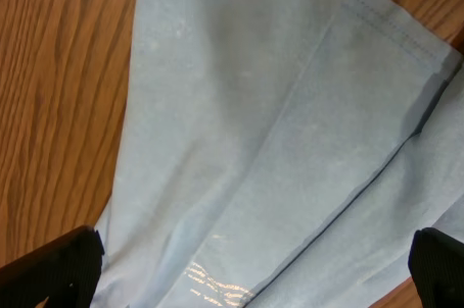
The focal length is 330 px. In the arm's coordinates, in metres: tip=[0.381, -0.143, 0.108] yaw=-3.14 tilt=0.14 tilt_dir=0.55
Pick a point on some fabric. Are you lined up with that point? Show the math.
Fabric: at (297, 155)
Where the gripper would land: (279, 91)
Error right in the picture: about 0.013 m
Error up in the picture: about -0.043 m
Picture right, in the arm's axes = (cos(yaw), sin(yaw)) = (cos(-3.14), sin(-3.14)) = (-1.000, -0.002)
Picture up, in the arm's axes = (-sin(yaw), cos(yaw)) = (0.002, -1.000)
Move = error right * picture right + error up * picture up = 0.013 * (-1.000, -0.002) + (-0.043) * (0.002, -1.000) = (-0.013, 0.043) m
Target = tip + move = (0.381, -0.143) + (-0.013, 0.043) = (0.368, -0.100) m
Length of the move = sqrt((-0.013)^2 + 0.043^2) = 0.045 m
Lined up (within 0.02 m)? 0.045 >= 0.02, so no
